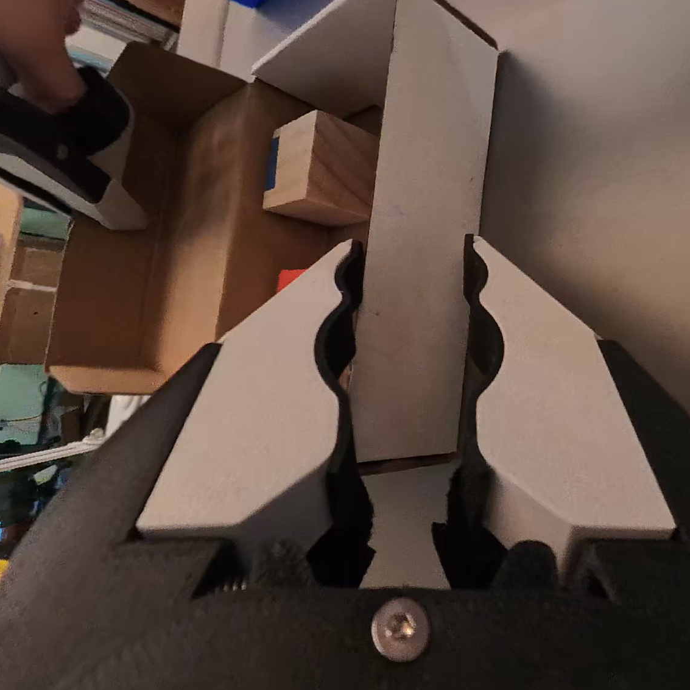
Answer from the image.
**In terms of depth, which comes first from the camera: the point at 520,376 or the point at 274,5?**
point at 520,376

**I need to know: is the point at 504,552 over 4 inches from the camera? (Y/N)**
Y

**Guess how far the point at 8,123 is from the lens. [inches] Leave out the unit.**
7.3

